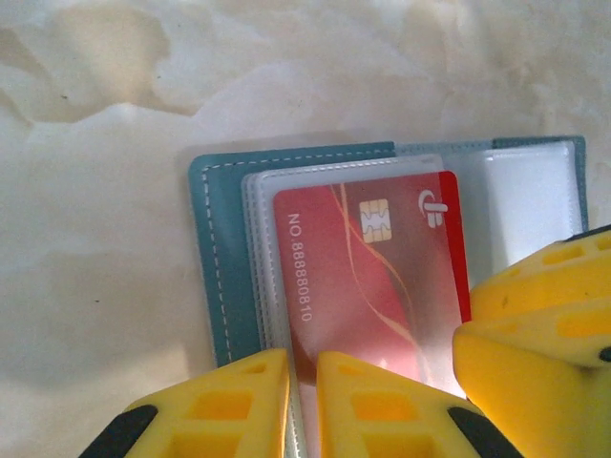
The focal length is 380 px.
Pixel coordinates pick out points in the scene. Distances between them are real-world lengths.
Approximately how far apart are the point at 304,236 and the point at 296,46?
5.7 centimetres

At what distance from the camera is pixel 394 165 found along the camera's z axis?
0.100 metres

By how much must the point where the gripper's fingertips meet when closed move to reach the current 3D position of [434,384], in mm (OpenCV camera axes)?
(37, 8, 10)

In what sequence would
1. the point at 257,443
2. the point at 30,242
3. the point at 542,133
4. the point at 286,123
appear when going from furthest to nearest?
the point at 542,133 > the point at 286,123 > the point at 30,242 > the point at 257,443

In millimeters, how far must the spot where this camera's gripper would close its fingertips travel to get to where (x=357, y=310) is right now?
20

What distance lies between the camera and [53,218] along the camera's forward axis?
0.263 feet

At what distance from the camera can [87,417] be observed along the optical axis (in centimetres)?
8.1

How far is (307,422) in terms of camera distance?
9.5cm

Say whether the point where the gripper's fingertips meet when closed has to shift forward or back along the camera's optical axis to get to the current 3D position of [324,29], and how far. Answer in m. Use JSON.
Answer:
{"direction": "forward", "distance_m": 0.019}

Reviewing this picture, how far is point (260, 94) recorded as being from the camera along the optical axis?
10.2 centimetres

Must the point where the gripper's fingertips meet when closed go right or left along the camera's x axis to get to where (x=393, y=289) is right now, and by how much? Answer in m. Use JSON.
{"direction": "right", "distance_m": 0.024}

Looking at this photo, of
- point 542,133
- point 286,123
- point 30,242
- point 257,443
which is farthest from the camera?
point 542,133

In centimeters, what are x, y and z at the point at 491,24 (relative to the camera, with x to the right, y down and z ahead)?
(7.6, -8.2, 14.7)

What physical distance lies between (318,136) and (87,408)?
0.089 metres

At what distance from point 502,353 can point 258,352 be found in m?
0.052

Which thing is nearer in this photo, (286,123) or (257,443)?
(257,443)

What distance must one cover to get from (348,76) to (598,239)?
3.33 inches

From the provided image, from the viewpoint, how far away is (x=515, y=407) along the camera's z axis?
0.074m

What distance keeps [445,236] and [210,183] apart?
0.064m

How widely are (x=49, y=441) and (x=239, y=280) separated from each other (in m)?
0.052

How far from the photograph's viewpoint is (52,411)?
0.258 ft

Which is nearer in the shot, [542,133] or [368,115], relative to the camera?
[368,115]

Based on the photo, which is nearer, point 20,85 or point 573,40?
point 20,85

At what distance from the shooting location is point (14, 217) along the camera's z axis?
77mm

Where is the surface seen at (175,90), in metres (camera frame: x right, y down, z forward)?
(-0.031, -0.035, 0.093)

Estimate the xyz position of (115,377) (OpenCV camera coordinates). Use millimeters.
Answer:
(-41, 33, 84)

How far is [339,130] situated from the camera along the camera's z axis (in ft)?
0.372
